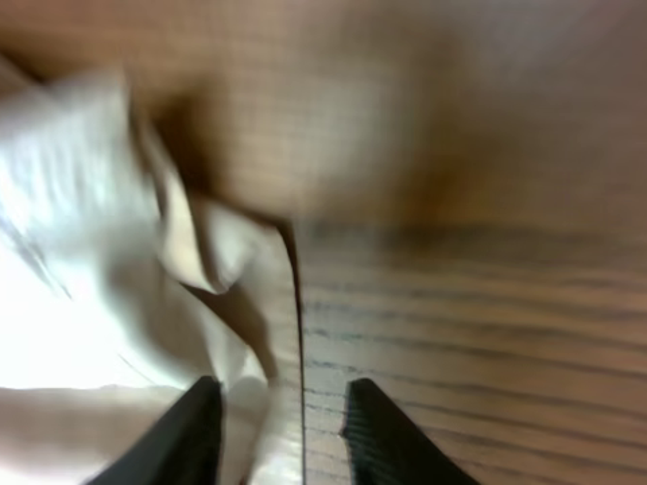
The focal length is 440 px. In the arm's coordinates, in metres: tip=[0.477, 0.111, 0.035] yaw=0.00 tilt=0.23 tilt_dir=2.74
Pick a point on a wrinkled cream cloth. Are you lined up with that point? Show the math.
Wrinkled cream cloth: pixel (69, 287)
Going straight down, the gripper lands at: (313, 309)
Error right in the picture ~ -0.079 m
Error up in the picture ~ 0.003 m
Picture right, in the arm's axes = (cos(yaw), sin(yaw)) = (cos(0.00), sin(0.00)) = (1.000, 0.000)
Picture up, in the arm's axes = (-sin(yaw), cos(yaw)) = (0.000, 1.000)
Move = error right * picture right + error up * picture up = -0.079 * (1.000, 0.000) + 0.003 * (0.000, 1.000) = (-0.079, 0.003) m
New position = tip + move = (0.477, 0.111) + (-0.079, 0.003) = (0.398, 0.114) m
Length of the move = sqrt((-0.079)**2 + 0.003**2) = 0.079 m
Lined up (within 0.02 m)? 0.079 >= 0.02, so no
